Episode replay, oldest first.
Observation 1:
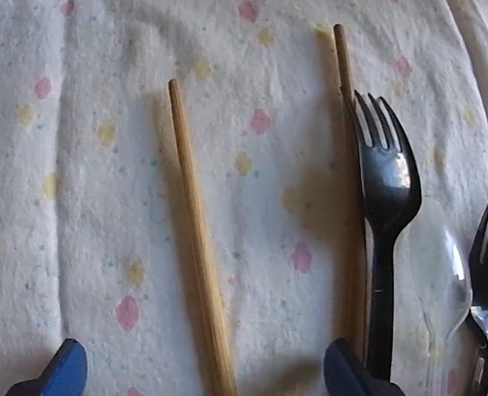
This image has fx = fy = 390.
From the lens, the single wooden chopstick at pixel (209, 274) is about 0.12m away.
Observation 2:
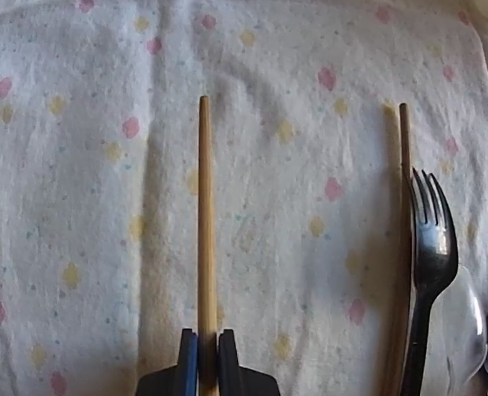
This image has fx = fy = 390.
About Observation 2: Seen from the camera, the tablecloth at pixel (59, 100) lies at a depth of 0.15m.
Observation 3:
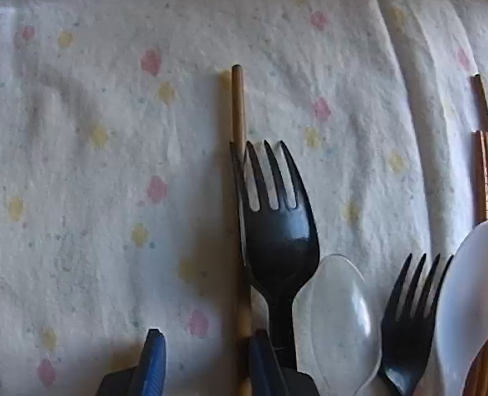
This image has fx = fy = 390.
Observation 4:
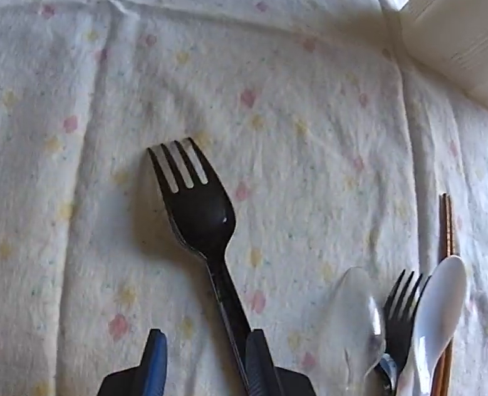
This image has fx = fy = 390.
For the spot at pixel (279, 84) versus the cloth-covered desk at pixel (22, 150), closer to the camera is the cloth-covered desk at pixel (22, 150).
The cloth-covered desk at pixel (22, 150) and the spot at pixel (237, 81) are 0.11m apart.
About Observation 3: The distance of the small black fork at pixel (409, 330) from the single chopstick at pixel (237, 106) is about 0.11m.
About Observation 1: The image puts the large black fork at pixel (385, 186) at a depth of 0.12m.
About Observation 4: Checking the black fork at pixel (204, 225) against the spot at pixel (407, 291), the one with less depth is the black fork at pixel (204, 225).
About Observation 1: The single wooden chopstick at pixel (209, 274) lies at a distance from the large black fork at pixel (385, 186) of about 0.07m.
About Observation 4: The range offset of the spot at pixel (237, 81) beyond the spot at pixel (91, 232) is 0.04m.
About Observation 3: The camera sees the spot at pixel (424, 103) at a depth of 0.15m.
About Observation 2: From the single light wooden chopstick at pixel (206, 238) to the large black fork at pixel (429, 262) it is 0.09m.
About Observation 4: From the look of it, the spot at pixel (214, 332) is 0.15m from the camera.
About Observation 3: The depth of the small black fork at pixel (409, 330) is 0.13m.
